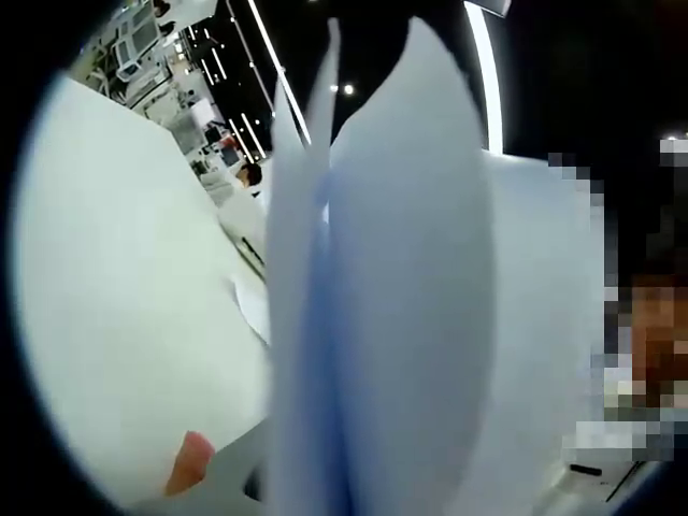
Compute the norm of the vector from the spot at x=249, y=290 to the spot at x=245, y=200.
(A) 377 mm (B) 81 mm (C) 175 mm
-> A
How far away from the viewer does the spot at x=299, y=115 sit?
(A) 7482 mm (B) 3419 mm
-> B
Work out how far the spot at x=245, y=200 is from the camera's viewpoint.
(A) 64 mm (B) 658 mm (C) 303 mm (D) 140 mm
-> B
